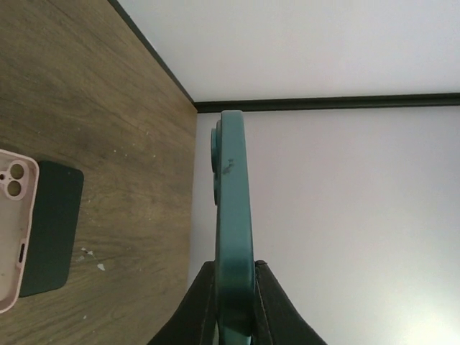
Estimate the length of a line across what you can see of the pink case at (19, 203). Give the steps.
True size: about 14.1 cm
Endpoints: (19, 154), (19, 292)
Size in the image = 292 - 154 = 138 px
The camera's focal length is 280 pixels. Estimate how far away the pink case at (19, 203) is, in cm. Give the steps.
Distance = focal length * true size / size in the image = 280 * 14.1 / 138 = 28.6 cm
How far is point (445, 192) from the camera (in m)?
0.781
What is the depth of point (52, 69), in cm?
33.5
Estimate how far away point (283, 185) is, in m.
0.864
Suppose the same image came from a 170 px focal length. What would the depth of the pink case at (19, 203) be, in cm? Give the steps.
Distance = focal length * true size / size in the image = 170 * 14.1 / 138 = 17.4 cm
